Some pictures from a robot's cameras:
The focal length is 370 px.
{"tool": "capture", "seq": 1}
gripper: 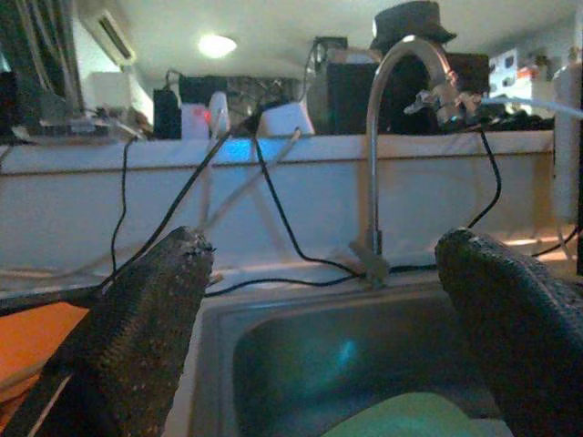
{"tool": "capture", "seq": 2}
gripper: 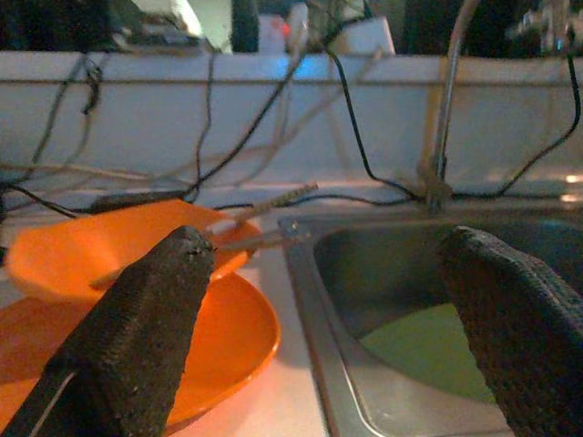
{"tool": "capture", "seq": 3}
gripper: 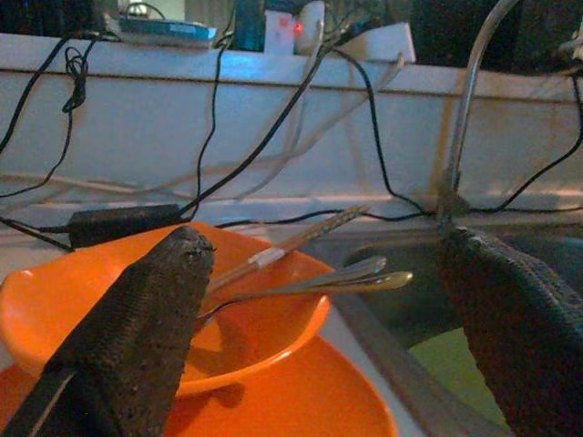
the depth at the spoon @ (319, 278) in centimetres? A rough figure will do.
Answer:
About 25 cm
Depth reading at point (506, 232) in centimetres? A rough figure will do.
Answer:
About 58 cm
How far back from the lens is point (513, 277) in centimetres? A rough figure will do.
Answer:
About 7 cm
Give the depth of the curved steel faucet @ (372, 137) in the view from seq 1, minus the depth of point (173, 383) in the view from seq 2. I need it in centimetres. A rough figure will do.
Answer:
47 cm
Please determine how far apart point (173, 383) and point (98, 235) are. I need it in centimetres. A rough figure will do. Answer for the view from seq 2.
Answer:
About 34 cm
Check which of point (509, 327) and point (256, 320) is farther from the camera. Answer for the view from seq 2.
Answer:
Point (256, 320)
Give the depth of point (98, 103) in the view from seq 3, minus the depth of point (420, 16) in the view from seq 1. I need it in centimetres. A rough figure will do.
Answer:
-22 cm
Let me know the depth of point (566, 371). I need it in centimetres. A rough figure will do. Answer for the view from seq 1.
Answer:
About 6 cm
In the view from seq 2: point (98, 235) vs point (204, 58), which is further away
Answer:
Point (204, 58)
